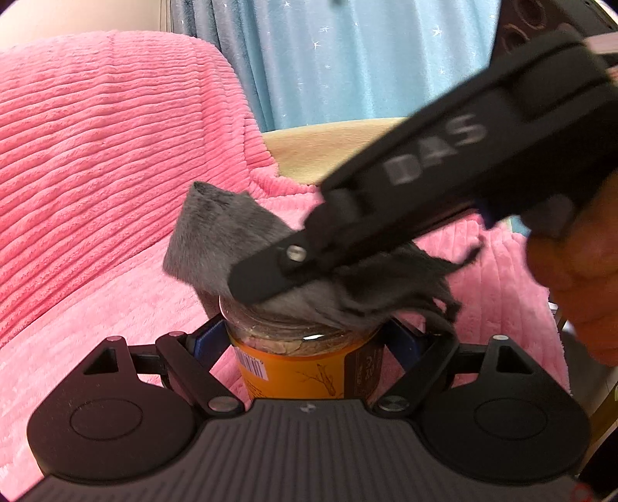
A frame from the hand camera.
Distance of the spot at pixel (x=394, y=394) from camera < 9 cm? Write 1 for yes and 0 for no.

1

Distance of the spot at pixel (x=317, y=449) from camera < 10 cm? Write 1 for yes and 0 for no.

1

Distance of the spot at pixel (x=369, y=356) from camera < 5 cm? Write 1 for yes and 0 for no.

0

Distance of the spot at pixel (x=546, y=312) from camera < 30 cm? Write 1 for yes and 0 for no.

1

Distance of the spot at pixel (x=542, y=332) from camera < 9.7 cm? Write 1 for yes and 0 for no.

0

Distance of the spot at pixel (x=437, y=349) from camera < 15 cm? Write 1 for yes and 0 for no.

1

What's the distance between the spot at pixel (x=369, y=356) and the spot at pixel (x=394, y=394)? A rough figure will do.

~5 cm

